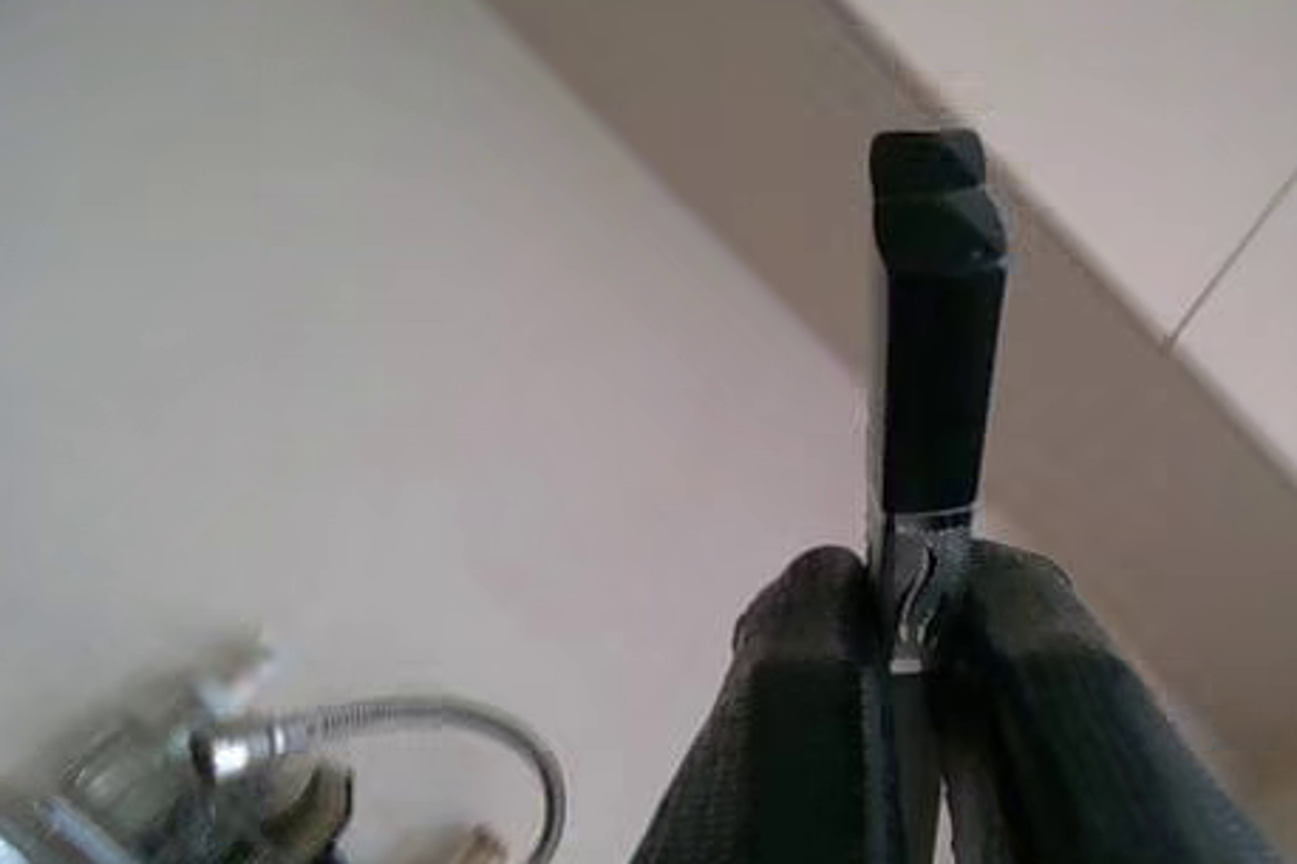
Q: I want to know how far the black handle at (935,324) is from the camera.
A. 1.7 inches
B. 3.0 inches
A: B
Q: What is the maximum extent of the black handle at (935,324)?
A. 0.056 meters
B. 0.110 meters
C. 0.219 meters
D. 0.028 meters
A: D
